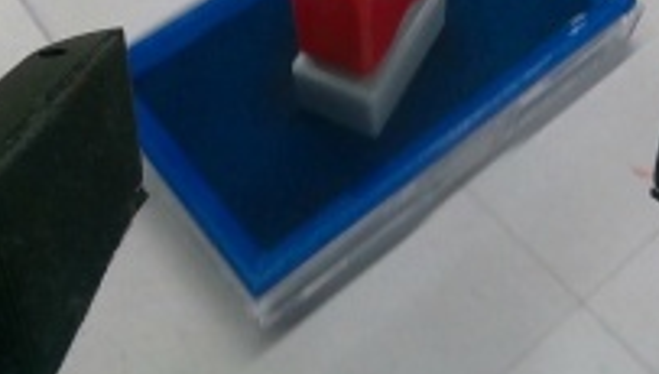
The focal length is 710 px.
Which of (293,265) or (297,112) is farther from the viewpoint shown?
(297,112)

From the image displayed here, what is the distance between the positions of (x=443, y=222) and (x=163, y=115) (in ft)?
0.259

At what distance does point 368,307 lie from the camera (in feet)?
0.571

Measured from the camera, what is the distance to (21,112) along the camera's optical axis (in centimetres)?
8.1

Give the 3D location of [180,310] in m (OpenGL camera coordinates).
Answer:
(-0.037, -0.030, -0.178)

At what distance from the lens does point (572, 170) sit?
18.6cm

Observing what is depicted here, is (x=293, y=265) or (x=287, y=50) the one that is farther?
(x=287, y=50)

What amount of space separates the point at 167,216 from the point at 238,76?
4.2 centimetres

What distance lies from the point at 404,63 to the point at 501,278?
0.194ft

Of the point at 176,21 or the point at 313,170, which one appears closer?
the point at 313,170

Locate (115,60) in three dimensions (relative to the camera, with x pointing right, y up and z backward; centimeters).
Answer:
(-3.0, 1.8, -9.9)

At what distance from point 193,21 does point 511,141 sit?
9.6 cm

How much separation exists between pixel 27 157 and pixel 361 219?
102 mm

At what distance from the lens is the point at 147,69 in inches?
7.72

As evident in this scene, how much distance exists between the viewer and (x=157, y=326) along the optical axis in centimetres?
17.6

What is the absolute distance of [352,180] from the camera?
0.174 metres

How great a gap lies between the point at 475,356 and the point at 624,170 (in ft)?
0.212

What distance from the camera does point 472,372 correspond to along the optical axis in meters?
0.165

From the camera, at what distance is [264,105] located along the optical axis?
187 millimetres

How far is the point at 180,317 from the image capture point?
0.177 metres

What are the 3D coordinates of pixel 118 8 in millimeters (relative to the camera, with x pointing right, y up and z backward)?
(-68, 58, -228)
